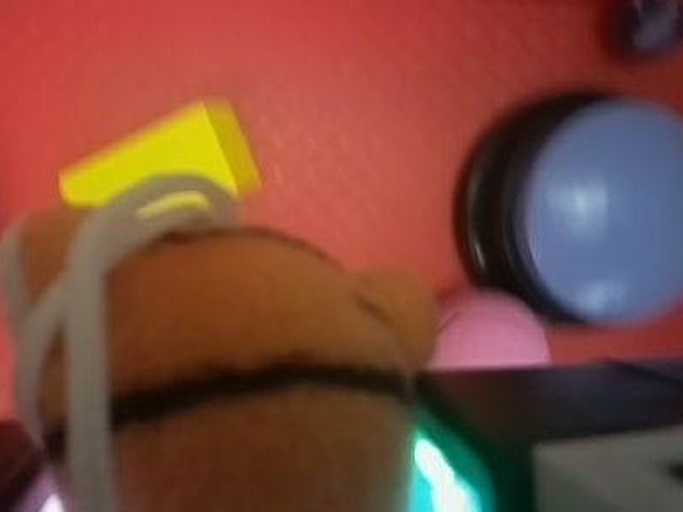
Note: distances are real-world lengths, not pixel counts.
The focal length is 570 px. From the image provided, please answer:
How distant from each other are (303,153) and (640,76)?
13.0cm

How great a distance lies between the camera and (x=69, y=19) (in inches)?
6.82

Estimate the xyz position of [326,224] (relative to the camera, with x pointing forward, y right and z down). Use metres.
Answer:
(0.202, -0.005, -0.011)

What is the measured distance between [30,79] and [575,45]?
191 millimetres

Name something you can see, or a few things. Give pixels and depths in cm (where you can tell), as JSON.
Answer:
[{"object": "small dark purple ball", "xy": [651, 14], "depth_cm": 19.4}, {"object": "red tray", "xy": [406, 28], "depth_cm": 20.0}, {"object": "blue-topped button", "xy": [609, 207], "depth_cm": 18.5}, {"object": "pink ball", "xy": [492, 332], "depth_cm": 18.6}, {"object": "orange tiger-striped plush toy", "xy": [233, 421]}, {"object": "yellow wedge block", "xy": [164, 155], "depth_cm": 16.8}]

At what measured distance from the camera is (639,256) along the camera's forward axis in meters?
0.190

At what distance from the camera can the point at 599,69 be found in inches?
8.58

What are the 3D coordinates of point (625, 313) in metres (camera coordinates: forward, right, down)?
(0.195, 0.091, 0.018)

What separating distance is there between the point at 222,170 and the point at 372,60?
6.8 cm

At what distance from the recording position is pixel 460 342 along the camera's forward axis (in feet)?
0.610

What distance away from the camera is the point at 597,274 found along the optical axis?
18.9cm

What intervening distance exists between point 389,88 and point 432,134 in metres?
0.022

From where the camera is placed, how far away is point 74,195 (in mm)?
172

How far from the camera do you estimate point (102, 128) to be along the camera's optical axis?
0.180 m

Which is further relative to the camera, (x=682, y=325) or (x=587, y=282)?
(x=682, y=325)

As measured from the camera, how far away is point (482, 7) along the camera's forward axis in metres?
0.205

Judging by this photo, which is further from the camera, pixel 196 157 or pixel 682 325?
pixel 682 325
